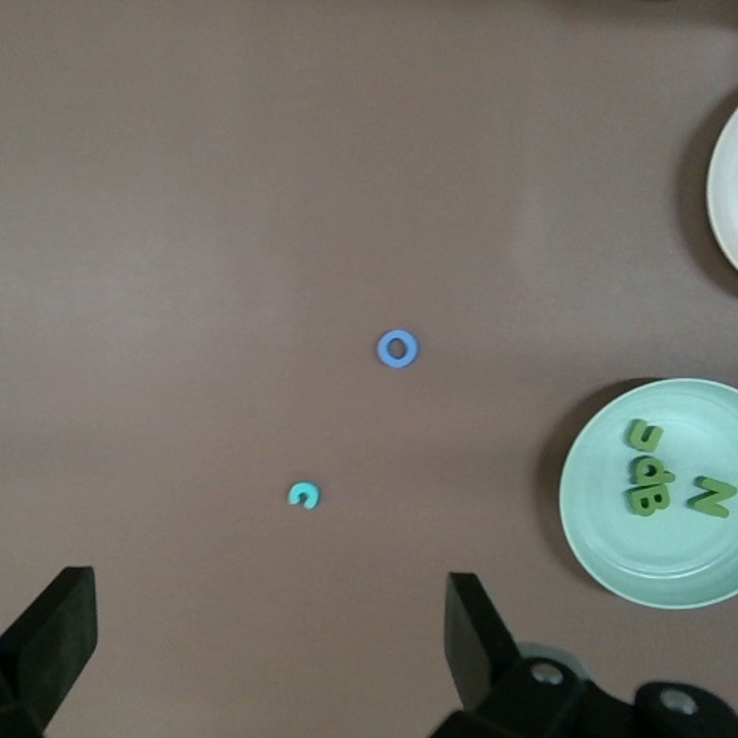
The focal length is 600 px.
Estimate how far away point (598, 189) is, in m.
0.502
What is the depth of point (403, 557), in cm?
53.7
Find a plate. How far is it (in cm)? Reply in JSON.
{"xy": [671, 557], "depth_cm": 51.6}
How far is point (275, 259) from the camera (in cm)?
52.2
